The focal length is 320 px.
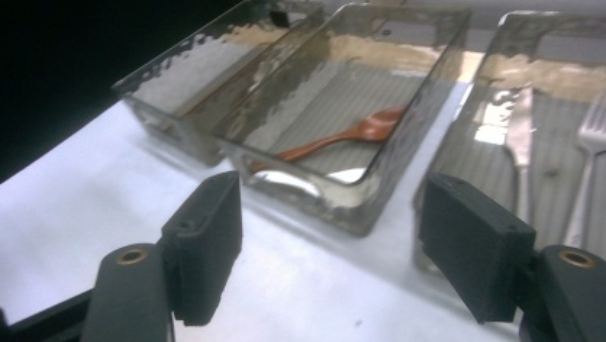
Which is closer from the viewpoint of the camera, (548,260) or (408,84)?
(548,260)

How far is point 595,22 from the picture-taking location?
0.925 ft

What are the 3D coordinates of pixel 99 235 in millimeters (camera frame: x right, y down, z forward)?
(-221, 70, 339)

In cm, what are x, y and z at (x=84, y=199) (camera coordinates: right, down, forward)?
(-26.6, 3.5, 38.2)

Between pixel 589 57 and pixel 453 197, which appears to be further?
pixel 589 57

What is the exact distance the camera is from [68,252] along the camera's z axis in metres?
0.33

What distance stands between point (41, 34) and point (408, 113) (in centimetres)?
59.8

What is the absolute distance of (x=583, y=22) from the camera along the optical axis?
286 mm

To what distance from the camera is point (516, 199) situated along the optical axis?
0.26m

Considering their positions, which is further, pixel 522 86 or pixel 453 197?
pixel 522 86

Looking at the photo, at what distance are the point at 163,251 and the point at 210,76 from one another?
474 millimetres

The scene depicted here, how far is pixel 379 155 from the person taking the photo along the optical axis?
0.23 m

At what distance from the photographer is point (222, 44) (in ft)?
1.61

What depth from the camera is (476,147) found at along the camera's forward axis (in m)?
0.30

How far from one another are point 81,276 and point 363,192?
289mm

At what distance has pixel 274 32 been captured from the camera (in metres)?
0.52

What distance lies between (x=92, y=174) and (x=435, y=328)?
0.43 metres

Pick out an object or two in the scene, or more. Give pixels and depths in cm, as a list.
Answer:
- flat metal utensil (519, 142): 29.5 cm
- glossy reddish-brown spoon (337, 138): 33.6 cm
- silver metal fork (586, 171): 26.2 cm
